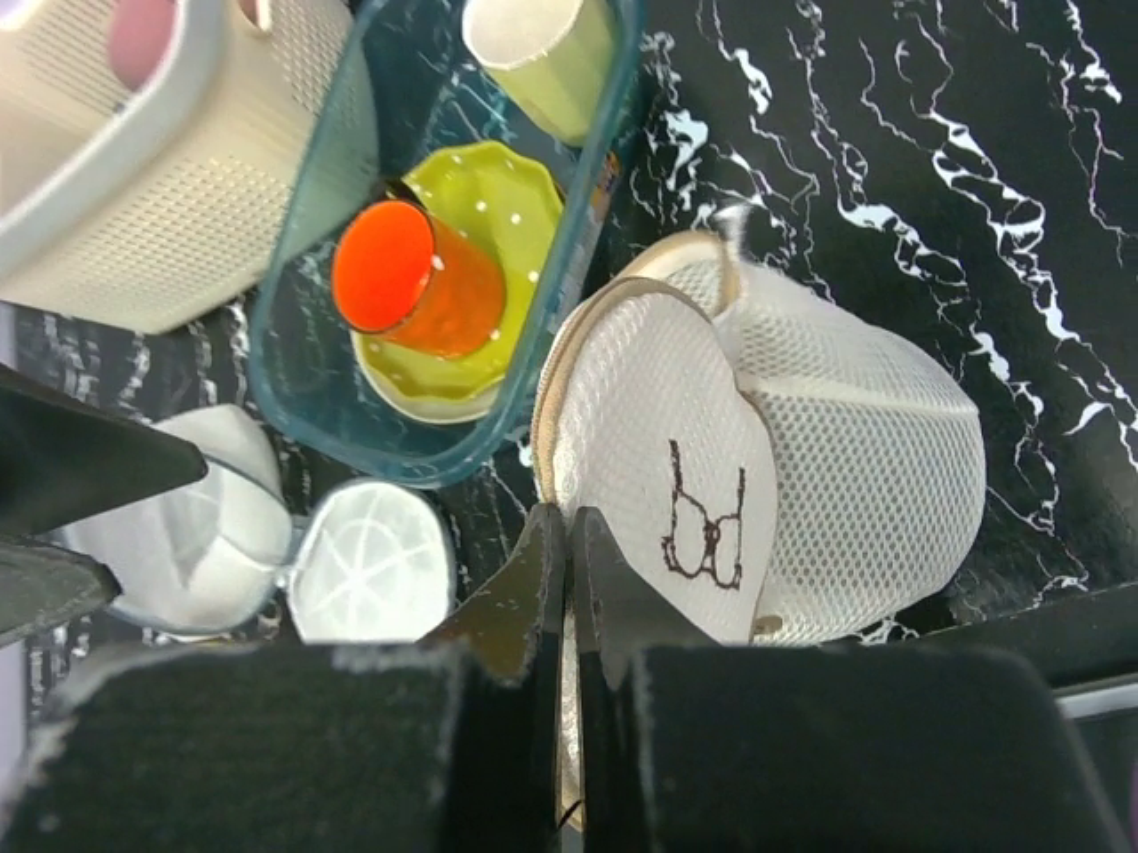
Could you tell me whether the orange cup seen at <402, 274> would fit into a gap 6.1 cm wide? Reply YES or NO.
=> NO.
Compute the real length of the orange cup seen at <402, 274>. Use centimetres. Reply in plain English.
=> The real-world length of the orange cup seen at <402, 274> comes to approximately 11.5 cm.
Could you check which is nearer to the camera, the lid seen at <669, 461> or the orange cup seen at <402, 274>? Reply in plain English.
=> In the depth comparison of the lid seen at <669, 461> and the orange cup seen at <402, 274>, the closer one is the lid.
